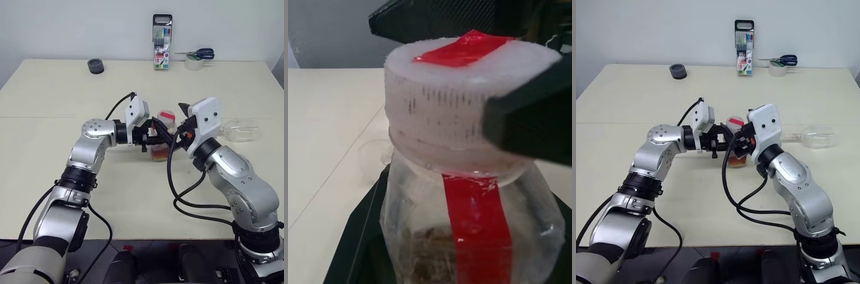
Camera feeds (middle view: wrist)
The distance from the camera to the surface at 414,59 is 0.066 m.
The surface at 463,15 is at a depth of 0.095 m.
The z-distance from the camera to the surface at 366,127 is 0.393 m.
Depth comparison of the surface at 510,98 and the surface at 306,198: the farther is the surface at 306,198.
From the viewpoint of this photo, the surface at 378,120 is 0.409 m away.
